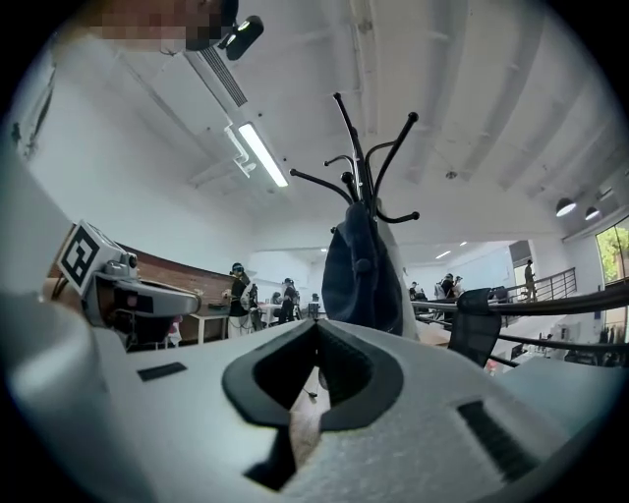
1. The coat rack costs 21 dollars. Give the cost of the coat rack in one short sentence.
The coat rack costs 21 dollars.
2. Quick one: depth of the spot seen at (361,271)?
Approximately 0.18 m
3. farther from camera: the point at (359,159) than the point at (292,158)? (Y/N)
N
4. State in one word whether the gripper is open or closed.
Closed
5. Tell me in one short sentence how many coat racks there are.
There is one coat rack.
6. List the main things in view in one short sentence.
In view are a gripper, a black coat rack with dark blue fabric hanging on it, a cube with a black-and-white marker, a ceiling light, a railing and several people in the background.
